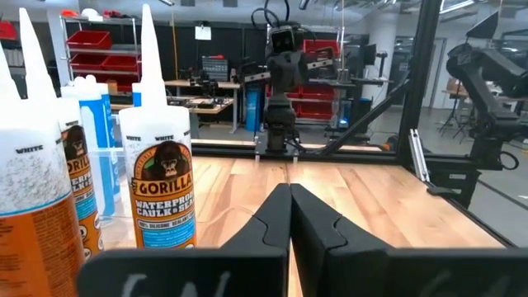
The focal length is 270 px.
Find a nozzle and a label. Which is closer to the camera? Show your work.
Nozzle: pixel (39, 83), depth: about 21.7 cm
Label: pixel (162, 196), depth: about 19.6 cm
Compare the depths: 19.6 < 21.7
Closer: label
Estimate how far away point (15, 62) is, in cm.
224.1
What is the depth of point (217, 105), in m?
2.168
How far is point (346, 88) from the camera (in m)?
4.252
